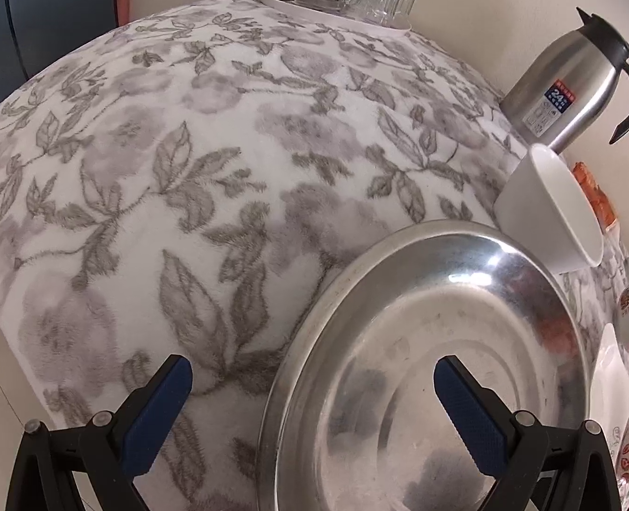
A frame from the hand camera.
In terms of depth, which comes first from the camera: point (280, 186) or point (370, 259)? Point (370, 259).
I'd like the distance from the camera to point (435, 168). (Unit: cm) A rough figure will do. 21 centimeters.
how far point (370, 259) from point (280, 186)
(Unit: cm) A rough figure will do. 7 centimeters.
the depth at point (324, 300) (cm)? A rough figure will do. 11 centimeters.
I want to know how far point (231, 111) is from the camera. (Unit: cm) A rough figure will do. 18 centimeters.
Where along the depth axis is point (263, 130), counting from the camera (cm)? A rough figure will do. 18 centimeters.
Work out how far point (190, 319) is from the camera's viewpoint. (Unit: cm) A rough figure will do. 12 centimeters.
